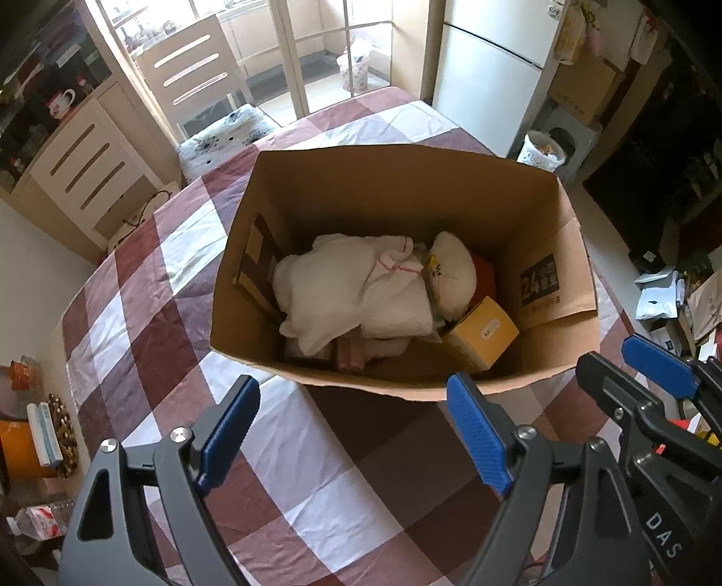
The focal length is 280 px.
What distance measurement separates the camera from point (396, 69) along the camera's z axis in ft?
4.298

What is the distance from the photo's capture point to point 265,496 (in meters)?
0.245

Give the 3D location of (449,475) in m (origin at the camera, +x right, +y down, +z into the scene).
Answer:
(0.101, 0.182, 0.243)

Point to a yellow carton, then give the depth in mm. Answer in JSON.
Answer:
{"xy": [483, 334], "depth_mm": 205}

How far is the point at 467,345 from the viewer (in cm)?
20.5

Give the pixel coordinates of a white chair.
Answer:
[199,86]

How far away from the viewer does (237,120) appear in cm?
87.7

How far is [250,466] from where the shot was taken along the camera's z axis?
0.839 feet

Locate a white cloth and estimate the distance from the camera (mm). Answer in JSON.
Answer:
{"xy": [357, 289], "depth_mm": 204}

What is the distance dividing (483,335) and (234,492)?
312 millimetres

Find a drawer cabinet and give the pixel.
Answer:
[120, 98]

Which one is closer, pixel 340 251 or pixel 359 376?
pixel 340 251

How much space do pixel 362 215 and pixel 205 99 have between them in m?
1.185

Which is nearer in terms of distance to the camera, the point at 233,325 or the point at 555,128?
the point at 233,325

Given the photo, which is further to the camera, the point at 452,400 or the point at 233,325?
the point at 233,325

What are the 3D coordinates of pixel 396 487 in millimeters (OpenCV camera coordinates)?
(44, 192, 244)

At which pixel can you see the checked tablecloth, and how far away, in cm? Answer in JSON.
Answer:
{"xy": [149, 325], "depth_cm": 31.0}

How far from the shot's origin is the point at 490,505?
0.226 metres

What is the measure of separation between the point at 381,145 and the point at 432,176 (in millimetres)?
45

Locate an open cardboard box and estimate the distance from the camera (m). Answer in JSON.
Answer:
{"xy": [361, 189], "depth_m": 0.200}

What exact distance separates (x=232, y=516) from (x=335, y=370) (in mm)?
233

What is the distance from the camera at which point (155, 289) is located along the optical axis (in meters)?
0.325

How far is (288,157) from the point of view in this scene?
167 millimetres
